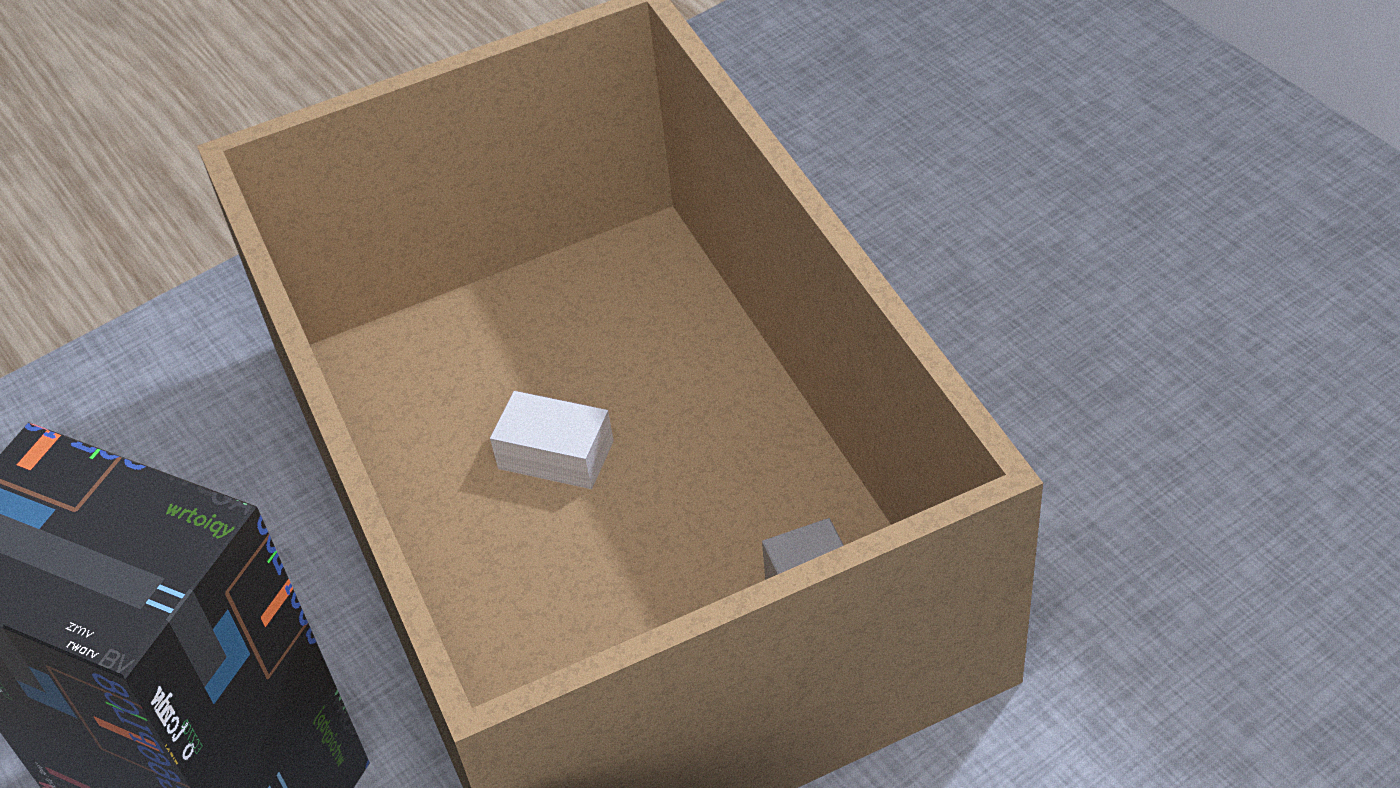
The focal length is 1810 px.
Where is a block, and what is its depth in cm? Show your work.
Position in the image: (552, 439)
Opposite edges: (496, 427), (608, 451)
Size in the image = √((608 − 496)² + (451 − 427)²) = 115 px
Actual size ≈ 4.6 cm
Distance from the camera = focal length × actual size ÷ size in the image = 1810 × 4.6 ÷ 115 = 72.4 cm
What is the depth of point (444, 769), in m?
0.66
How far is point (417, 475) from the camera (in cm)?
74.9
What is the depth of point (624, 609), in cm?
69.8
